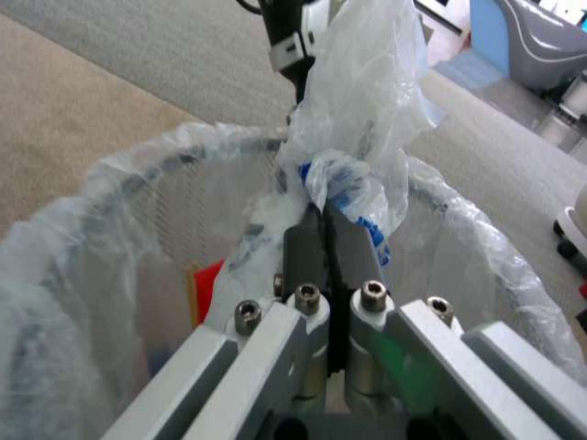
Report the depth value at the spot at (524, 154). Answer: 214.8 cm.
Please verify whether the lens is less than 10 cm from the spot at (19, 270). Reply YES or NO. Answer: NO.
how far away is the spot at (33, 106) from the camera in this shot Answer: 58.9 cm.
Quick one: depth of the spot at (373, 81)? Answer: 14.0 cm.
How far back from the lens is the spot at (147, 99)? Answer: 74.8 cm.
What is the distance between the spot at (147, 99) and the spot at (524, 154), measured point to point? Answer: 249.0 cm.
